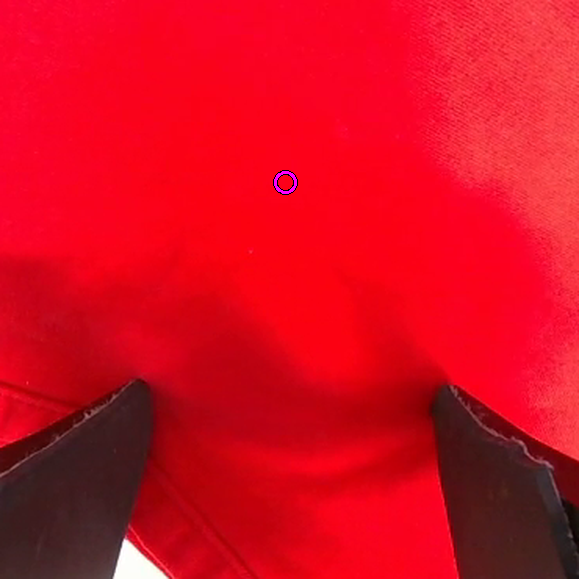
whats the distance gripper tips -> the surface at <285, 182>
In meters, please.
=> around 0.052 m
